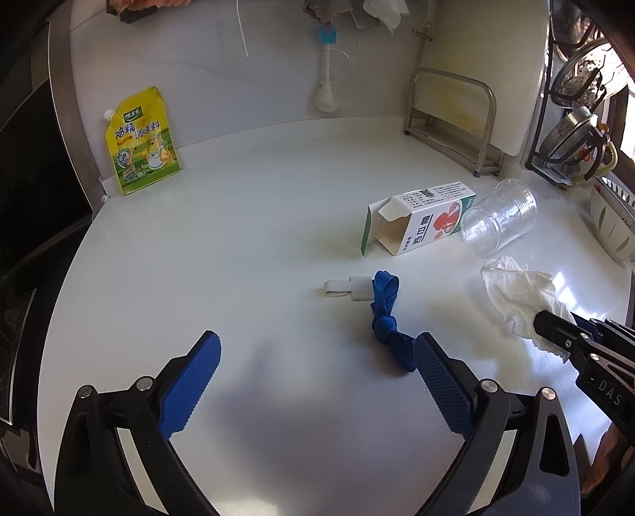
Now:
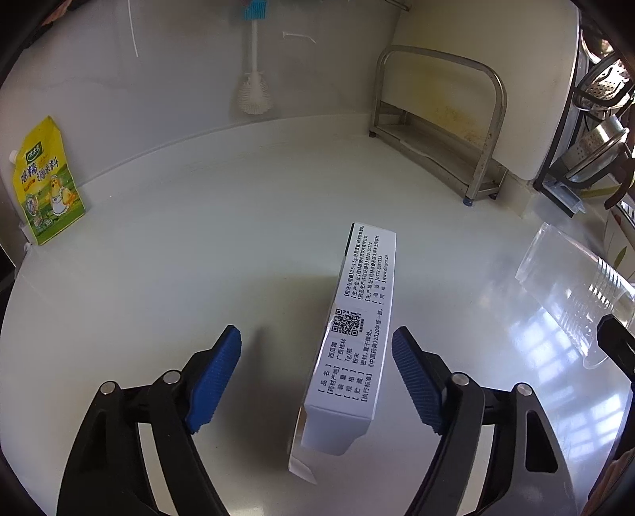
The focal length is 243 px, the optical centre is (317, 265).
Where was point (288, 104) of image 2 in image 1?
[348, 107]
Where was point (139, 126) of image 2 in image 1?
[238, 109]
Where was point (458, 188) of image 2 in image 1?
[469, 167]
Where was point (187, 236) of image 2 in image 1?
[297, 179]
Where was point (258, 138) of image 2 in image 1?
[327, 130]
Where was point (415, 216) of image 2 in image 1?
[441, 179]
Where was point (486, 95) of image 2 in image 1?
[483, 102]
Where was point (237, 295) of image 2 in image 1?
[345, 204]
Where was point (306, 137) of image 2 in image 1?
[360, 132]
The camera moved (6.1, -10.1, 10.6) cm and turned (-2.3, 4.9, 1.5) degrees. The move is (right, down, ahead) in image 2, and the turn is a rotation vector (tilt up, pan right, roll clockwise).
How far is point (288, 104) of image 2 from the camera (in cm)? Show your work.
In image 1: (348, 107)
Lens distortion: too large to triangulate
Estimated depth ≈ 29.3 cm
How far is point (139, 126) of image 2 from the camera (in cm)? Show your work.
In image 1: (238, 109)
Lens distortion: too large to triangulate
Estimated depth ≈ 21.9 cm
